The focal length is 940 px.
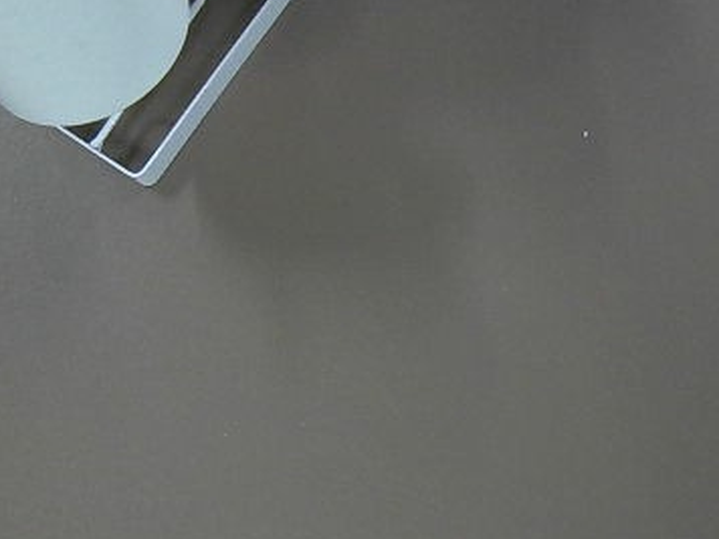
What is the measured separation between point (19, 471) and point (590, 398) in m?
0.236

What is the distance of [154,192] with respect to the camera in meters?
0.416

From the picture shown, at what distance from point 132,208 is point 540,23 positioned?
0.193m

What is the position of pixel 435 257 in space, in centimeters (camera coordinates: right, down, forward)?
(3.2, -0.5, 39.1)

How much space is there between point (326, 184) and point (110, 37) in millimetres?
122

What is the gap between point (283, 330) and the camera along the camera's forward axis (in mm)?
395

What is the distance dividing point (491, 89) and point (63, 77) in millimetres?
175

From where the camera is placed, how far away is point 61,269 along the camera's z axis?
1.365 ft

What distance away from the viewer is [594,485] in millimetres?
362

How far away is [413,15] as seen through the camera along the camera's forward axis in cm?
41.4

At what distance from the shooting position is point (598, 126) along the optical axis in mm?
390

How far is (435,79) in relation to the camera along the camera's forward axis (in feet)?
1.332

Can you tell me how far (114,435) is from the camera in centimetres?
39.8

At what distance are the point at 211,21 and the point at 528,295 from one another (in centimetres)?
18.4

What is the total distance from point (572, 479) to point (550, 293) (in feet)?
0.247

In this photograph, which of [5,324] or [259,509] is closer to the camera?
[259,509]

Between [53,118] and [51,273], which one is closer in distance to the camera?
[53,118]

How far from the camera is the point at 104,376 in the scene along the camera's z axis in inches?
15.89

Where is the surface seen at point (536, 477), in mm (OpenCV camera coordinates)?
(70, 83, 366)

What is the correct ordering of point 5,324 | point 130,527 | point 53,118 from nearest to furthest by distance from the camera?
point 53,118 → point 130,527 → point 5,324

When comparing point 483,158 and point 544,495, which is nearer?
point 544,495

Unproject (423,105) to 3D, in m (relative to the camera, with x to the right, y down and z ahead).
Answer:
(0.027, -0.070, 0.405)

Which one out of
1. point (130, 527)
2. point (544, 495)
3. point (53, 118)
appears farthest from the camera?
point (130, 527)
